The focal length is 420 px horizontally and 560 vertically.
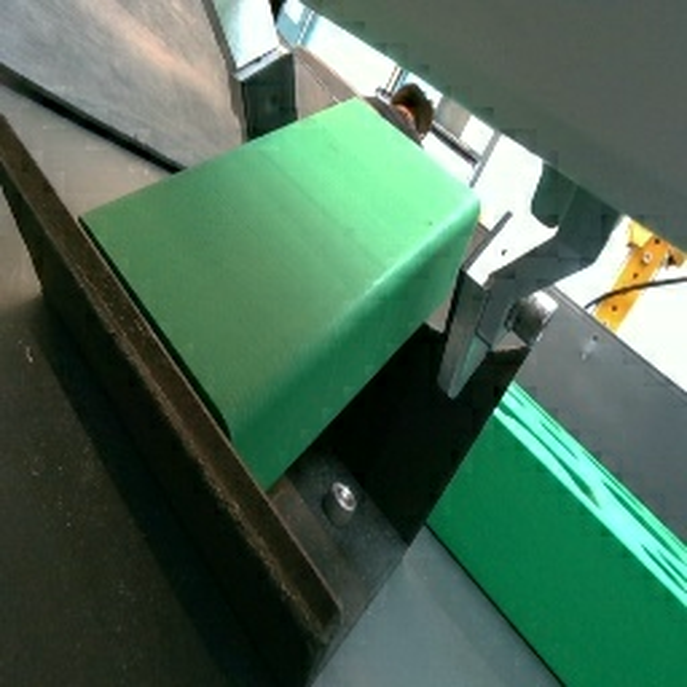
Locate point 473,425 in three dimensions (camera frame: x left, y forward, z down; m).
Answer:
(-0.047, 0.143, 0.021)

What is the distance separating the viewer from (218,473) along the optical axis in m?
0.067

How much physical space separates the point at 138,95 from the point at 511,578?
0.344 m

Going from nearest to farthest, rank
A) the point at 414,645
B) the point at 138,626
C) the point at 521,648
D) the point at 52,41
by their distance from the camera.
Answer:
the point at 138,626
the point at 414,645
the point at 521,648
the point at 52,41

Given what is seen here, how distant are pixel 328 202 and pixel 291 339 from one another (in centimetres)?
4.1

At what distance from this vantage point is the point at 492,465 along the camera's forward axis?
0.179 metres

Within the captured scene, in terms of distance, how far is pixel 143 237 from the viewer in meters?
0.096

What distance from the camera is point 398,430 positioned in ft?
0.505

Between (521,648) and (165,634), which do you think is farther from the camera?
(521,648)

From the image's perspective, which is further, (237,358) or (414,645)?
(414,645)

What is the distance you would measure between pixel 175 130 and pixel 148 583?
1.070ft

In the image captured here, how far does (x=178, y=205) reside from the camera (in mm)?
105

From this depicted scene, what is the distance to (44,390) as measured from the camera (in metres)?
0.106

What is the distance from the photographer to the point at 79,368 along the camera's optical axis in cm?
11.9

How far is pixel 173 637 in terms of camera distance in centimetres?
8.4

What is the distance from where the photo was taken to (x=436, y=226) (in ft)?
0.404

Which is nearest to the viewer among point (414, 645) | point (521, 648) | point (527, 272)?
point (527, 272)

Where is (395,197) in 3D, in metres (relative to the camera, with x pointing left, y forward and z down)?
(-0.018, 0.127, -0.033)

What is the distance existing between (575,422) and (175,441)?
0.538 meters

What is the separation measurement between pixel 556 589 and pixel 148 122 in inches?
13.69

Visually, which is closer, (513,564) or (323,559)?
(323,559)

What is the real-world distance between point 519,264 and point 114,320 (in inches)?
3.57

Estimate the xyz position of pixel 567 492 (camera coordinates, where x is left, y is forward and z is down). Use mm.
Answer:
(-93, 167, 45)
